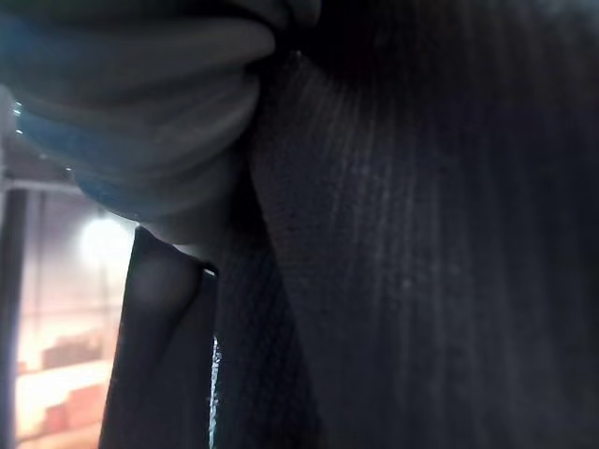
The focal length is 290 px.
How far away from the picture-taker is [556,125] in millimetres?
41

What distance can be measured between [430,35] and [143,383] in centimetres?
14.8

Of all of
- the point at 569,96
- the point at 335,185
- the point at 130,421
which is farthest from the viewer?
the point at 130,421

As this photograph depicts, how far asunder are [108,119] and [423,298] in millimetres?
73

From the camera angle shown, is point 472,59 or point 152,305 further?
point 152,305

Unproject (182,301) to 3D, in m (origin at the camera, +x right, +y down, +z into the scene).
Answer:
(-0.047, 0.028, 0.134)

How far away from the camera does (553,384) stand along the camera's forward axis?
0.171ft

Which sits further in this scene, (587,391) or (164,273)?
(164,273)

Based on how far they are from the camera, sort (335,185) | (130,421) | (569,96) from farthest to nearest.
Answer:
(130,421) > (335,185) > (569,96)

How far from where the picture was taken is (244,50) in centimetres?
6.5

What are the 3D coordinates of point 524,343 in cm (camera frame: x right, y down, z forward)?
(3.3, 1.5, 4.1)

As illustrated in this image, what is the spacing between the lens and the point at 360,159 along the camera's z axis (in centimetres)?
6.1

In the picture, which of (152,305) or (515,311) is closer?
(515,311)

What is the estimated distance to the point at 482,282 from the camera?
4.5cm

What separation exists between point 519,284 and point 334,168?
3.9 centimetres

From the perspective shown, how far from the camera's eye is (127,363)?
123 mm

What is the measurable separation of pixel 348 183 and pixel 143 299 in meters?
0.107

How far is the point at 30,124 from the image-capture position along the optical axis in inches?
2.70

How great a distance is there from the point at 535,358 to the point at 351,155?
0.151 feet

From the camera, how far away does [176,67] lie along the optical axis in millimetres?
61

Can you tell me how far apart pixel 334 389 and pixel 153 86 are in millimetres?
72

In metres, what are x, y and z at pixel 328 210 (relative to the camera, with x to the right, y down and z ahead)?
(0.009, -0.006, 0.064)

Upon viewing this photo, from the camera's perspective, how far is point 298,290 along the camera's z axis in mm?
68
